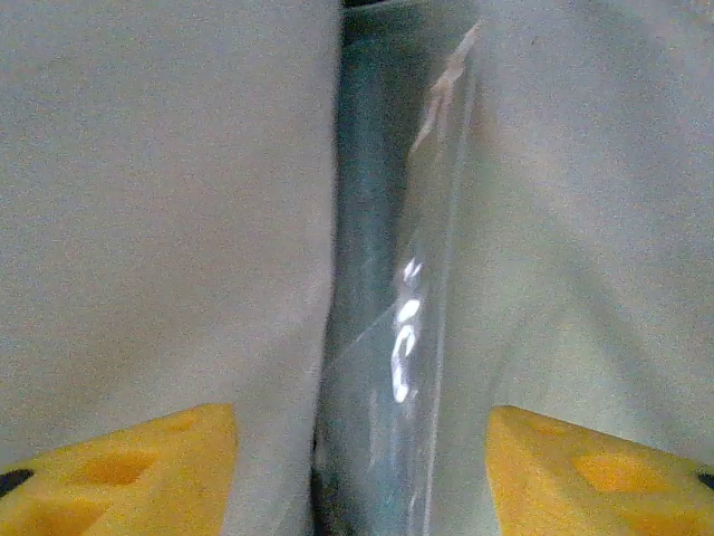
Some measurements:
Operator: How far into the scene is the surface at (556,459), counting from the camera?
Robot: approximately 6.8 centimeters
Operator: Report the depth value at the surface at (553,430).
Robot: approximately 7.8 centimeters
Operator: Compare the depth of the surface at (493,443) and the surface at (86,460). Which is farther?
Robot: the surface at (493,443)
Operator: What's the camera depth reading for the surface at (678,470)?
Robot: approximately 6.5 centimeters
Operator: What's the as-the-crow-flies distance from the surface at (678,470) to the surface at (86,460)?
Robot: approximately 9.0 centimeters
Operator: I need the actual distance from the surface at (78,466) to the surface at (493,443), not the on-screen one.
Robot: approximately 7.5 centimeters
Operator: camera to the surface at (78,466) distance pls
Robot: approximately 6.6 centimeters
